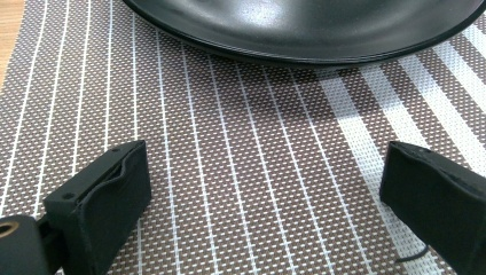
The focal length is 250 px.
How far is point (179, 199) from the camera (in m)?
0.10
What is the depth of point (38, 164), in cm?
10.3
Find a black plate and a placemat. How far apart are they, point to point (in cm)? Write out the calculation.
Black plate: pixel (311, 32), depth ≈ 13.2 cm
Placemat: pixel (267, 136), depth ≈ 10.9 cm
Gap in the image plane ≈ 6.1 cm
Depth gap = 13.2 - 10.9 = 2.3 cm
Straight-line distance = sqrt(gap in the image plane^2 + depth gap^2) = sqrt(6.1^2 + 2.3^2) = 6.5 cm
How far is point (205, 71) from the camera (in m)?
0.12
